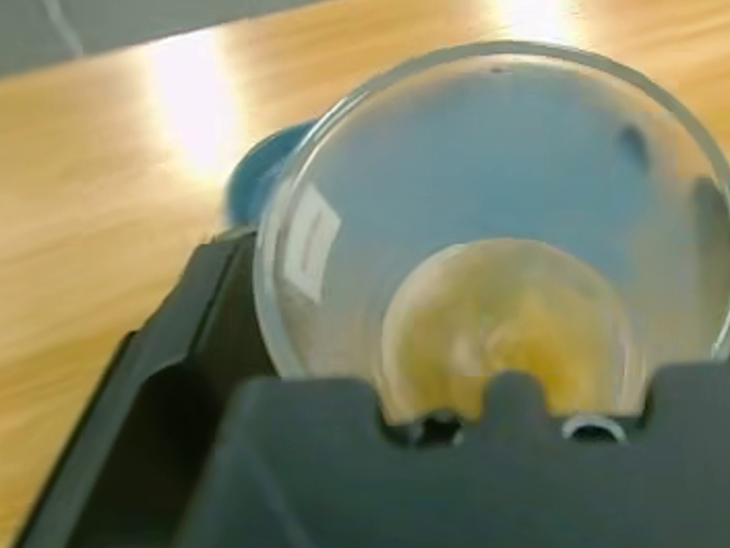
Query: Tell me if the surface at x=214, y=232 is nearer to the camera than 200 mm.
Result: no
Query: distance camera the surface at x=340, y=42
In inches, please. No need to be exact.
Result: Approximately 12 in.
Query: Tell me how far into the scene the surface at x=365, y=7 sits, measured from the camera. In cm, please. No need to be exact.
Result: Somewhere near 32 cm.
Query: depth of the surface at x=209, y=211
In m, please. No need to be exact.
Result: The camera is 0.28 m from the surface at x=209, y=211.
